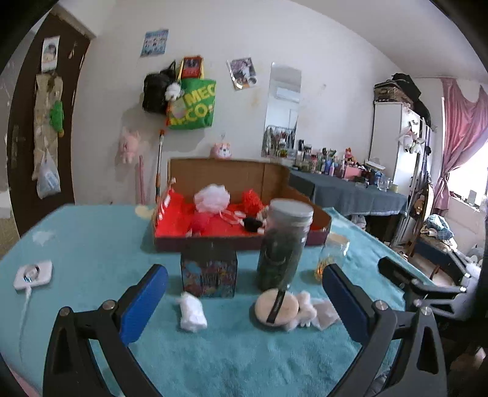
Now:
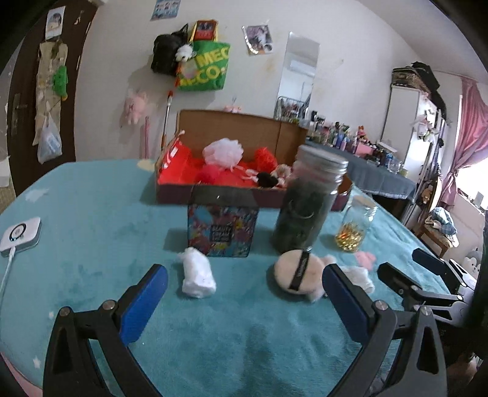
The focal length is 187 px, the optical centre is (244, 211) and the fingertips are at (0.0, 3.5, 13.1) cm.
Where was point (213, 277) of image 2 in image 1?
[205, 316]
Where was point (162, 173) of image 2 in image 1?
[158, 226]
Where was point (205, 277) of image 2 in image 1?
[198, 316]
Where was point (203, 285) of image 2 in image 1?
[196, 322]
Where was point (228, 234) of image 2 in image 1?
[215, 281]
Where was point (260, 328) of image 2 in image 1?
[243, 353]
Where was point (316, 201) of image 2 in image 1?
[287, 250]
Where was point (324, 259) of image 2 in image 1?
[299, 296]
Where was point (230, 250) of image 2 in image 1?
[218, 293]
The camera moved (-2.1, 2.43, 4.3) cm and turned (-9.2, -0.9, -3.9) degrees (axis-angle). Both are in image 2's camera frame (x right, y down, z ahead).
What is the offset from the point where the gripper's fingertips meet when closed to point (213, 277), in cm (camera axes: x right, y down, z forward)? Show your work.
In image 1: (205, 316)
Lens distortion: too large to triangulate
Depth ≈ 17.7 cm
Right of the camera ≈ -3.0 cm
Down from the camera ≈ 6.5 cm
Offset = (right, down, depth) - fingertips = (-3.0, 6.5, 17.7) - (0.0, 3.5, 13.1) = (-3.0, 3.0, 4.6) cm
Would closing now pinch that exact spot? no
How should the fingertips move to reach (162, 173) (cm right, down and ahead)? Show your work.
In image 1: (158, 226)
Lens distortion: too large to triangulate
Depth ≈ 28.4 cm
Right of the camera ≈ -13.5 cm
Down from the camera ≈ -6.4 cm
Offset = (right, down, depth) - fingertips = (-13.5, -6.4, 28.4) - (0.0, 3.5, 13.1) = (-13.5, -9.9, 15.3) cm
Would closing now pinch that exact spot? no
